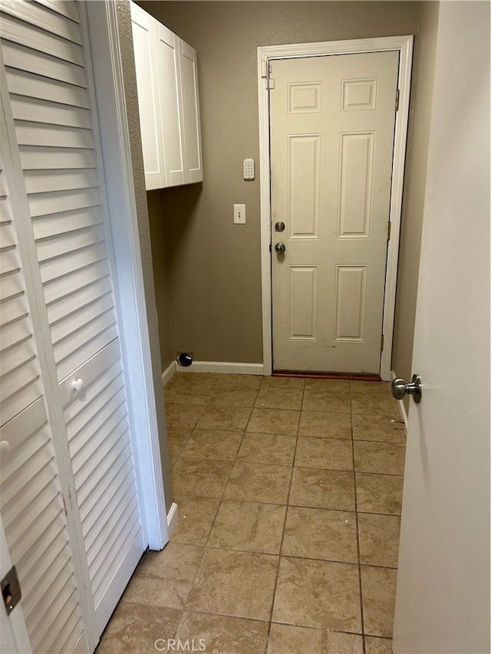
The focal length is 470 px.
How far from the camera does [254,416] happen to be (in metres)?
2.91

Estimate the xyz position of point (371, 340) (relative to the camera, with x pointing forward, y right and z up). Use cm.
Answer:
(328, 89, -9)

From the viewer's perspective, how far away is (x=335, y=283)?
126 inches

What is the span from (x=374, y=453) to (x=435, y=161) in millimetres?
1828

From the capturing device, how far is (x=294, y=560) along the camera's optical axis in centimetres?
183

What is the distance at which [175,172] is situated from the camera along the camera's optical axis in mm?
2576

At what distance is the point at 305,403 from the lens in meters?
3.06

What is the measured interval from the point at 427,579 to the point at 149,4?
3.30 m

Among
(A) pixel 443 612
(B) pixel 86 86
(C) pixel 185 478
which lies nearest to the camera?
(A) pixel 443 612

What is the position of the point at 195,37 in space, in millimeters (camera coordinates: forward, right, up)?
(2877, -311, 1794)

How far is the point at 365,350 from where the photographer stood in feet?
10.9

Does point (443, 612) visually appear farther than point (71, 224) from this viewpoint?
No

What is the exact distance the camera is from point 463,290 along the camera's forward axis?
0.83 meters

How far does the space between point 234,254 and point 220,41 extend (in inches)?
51.7

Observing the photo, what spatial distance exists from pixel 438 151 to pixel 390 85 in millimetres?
2119

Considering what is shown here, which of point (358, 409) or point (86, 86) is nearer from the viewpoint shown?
point (86, 86)

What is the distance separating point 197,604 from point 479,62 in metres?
1.76

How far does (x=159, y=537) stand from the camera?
187cm

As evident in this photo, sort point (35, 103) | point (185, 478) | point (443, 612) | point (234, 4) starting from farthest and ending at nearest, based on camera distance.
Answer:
point (234, 4) → point (185, 478) → point (35, 103) → point (443, 612)

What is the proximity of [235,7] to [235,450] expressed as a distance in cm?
260

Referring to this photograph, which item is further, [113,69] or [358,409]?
[358,409]

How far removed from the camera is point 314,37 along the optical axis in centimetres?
277

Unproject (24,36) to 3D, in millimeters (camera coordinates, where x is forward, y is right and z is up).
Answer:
(1054, -500, 659)
